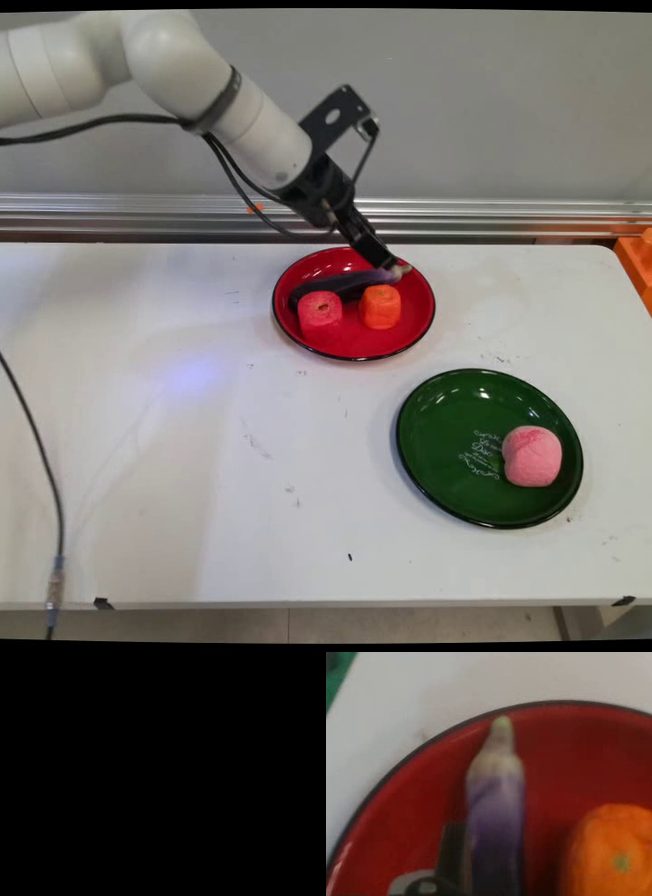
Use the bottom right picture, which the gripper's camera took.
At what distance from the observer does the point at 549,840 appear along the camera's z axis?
0.329 meters

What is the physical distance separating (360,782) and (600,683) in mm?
149

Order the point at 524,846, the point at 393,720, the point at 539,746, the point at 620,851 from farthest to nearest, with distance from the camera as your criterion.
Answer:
the point at 393,720, the point at 539,746, the point at 524,846, the point at 620,851

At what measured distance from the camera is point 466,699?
36.1 cm

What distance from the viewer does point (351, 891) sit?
0.996 ft

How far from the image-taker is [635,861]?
27.6 centimetres

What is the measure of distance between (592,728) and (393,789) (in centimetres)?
10.7

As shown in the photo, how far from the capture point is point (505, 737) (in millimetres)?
310

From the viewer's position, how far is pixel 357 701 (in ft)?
1.192

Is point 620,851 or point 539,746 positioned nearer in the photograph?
point 620,851

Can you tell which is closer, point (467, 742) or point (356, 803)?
point (467, 742)

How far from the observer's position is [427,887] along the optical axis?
0.128 m

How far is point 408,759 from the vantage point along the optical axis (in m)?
0.312

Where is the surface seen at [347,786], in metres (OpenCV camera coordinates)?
(-0.079, 0.007, 0.347)

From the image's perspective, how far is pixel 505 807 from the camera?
0.979 ft

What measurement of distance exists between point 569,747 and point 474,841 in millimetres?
75

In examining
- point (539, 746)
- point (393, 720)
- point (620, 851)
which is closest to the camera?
point (620, 851)

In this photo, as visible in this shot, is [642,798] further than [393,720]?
No

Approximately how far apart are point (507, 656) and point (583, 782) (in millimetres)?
91

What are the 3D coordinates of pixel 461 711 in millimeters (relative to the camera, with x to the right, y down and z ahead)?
(-16, -36, 358)

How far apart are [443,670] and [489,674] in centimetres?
2.8

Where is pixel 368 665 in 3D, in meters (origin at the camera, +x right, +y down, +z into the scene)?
(-0.073, -0.066, 0.370)

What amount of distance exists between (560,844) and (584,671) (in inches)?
4.14
